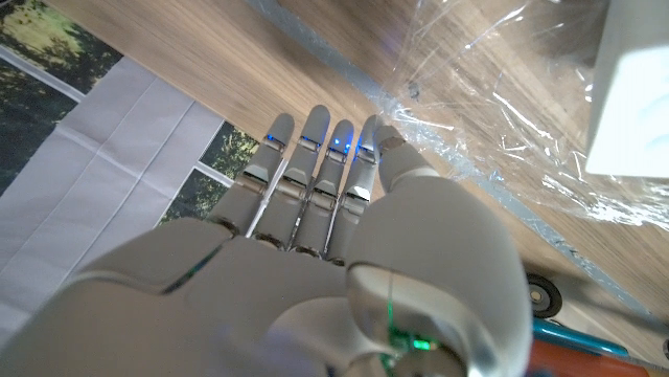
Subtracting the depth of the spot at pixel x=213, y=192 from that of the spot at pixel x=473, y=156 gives -174 mm.
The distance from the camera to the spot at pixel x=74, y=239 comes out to 302 mm.
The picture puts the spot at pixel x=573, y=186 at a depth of 176 mm.
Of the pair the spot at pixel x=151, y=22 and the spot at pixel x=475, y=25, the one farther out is the spot at pixel x=151, y=22.
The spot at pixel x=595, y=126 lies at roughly 77 mm from the camera.
